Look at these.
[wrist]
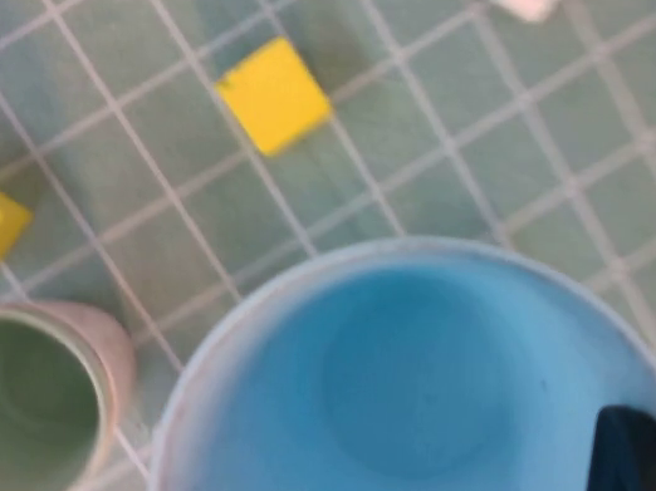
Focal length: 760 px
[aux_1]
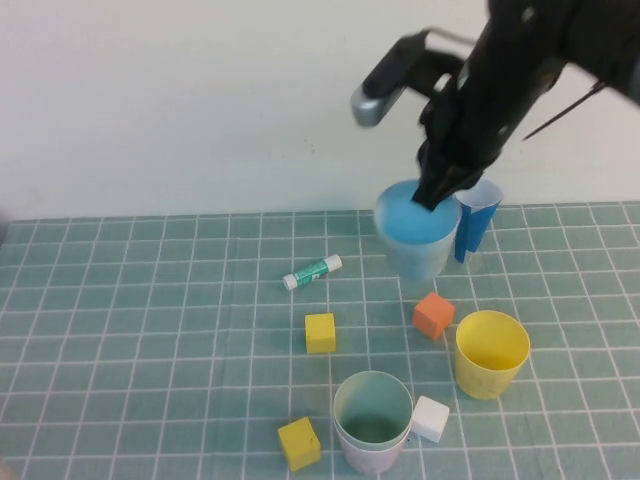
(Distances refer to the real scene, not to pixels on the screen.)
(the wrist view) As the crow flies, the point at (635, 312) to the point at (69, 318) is 264 millimetres.
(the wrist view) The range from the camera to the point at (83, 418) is 343 millimetres.
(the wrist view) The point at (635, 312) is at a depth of 376 millimetres.
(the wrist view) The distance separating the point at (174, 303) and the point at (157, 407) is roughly 50 millimetres.
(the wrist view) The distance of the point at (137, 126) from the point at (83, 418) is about 134 millimetres.
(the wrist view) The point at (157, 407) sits 357 millimetres from the camera.
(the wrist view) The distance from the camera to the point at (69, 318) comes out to 289 millimetres.
